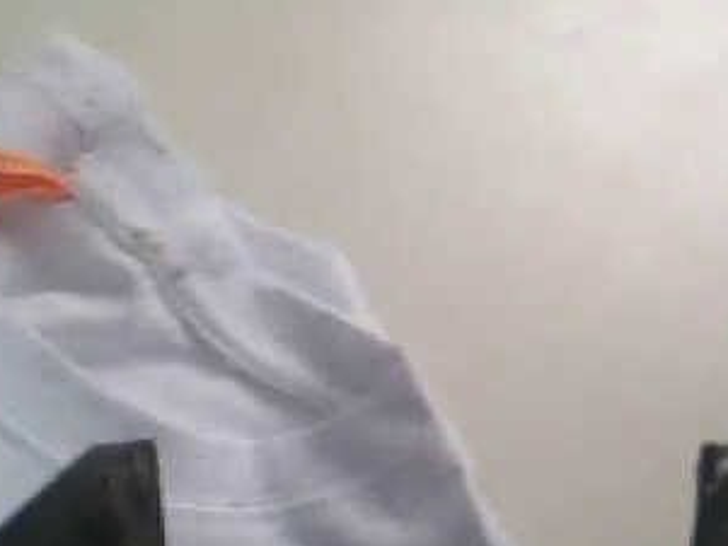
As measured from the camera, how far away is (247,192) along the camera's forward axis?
34.0cm

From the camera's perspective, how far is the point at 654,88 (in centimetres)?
42.1

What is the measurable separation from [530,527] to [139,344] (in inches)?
4.73

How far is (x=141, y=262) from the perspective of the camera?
1.034 ft

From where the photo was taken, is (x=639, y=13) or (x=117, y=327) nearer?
(x=117, y=327)

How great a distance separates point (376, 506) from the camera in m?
0.317

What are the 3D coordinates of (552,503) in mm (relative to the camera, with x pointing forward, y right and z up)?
(342, 54, -66)

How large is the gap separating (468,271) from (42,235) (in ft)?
0.415

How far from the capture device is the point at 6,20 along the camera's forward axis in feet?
1.079

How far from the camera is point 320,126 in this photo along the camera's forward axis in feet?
1.174

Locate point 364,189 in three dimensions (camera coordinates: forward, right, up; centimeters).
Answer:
(35.6, 0.0, 2.5)

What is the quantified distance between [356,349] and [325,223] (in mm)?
40

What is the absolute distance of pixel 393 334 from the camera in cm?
34.1

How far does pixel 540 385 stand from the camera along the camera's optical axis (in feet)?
1.163

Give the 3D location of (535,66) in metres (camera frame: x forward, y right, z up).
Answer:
(0.402, 0.059, 0.071)

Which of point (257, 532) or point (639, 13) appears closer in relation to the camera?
point (257, 532)

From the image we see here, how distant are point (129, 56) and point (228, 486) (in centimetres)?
12.5

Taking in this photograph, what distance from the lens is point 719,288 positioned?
398 millimetres

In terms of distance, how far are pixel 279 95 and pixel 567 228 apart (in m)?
0.102

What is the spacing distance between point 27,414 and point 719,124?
26.7cm
